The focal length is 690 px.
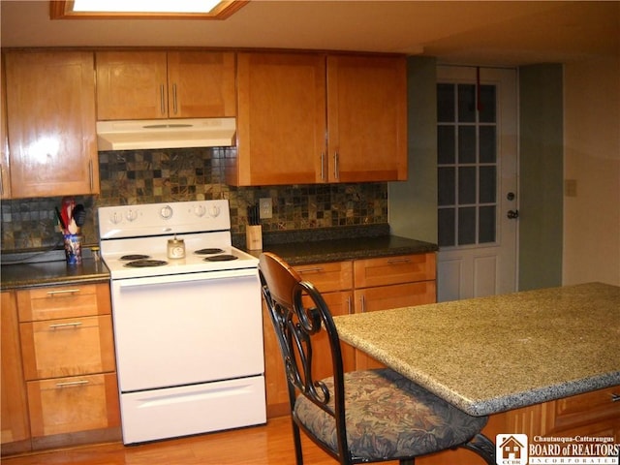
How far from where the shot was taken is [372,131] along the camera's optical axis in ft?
13.3

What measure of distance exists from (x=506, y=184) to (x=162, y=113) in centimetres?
265

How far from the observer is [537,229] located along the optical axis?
506cm

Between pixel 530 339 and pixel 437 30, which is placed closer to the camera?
pixel 530 339

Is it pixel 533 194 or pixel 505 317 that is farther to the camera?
pixel 533 194

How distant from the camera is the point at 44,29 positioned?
302cm

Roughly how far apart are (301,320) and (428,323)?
55cm

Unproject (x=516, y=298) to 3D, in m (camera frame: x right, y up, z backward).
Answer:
(0.72, -0.23, -2.39)

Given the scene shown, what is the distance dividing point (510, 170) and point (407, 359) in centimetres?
363

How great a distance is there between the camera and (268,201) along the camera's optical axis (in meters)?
4.19

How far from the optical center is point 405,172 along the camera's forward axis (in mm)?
4164

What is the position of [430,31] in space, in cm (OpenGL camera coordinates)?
(59, 99, -339)

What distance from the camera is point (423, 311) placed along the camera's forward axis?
89.1 inches

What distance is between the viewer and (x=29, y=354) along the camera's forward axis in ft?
10.7

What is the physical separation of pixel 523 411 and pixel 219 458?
1812mm

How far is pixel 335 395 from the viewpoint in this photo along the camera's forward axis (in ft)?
5.55

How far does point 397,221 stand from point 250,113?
1.30 meters

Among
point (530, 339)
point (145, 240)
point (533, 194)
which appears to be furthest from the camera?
point (533, 194)

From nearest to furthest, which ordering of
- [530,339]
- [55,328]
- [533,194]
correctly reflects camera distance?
[530,339], [55,328], [533,194]

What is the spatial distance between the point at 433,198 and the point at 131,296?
2111 millimetres

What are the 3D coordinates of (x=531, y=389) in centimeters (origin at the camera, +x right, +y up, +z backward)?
(48, -34, -150)

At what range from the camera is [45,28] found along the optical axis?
2998 millimetres

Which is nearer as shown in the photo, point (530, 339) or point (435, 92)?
point (530, 339)
